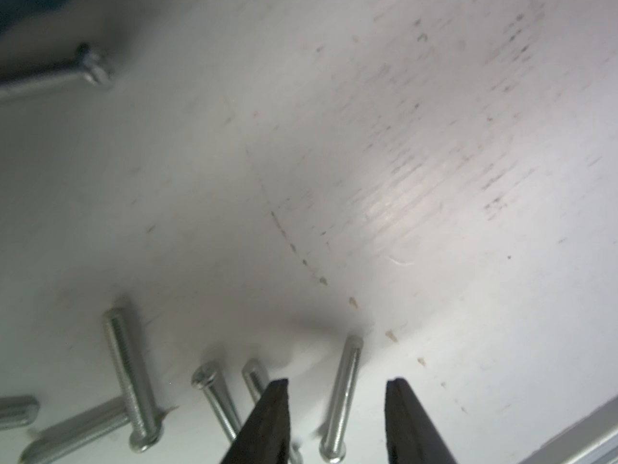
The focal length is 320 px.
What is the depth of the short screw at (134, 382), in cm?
10.0
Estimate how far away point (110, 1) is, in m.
0.070
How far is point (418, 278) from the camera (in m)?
0.103
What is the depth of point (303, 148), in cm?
8.6
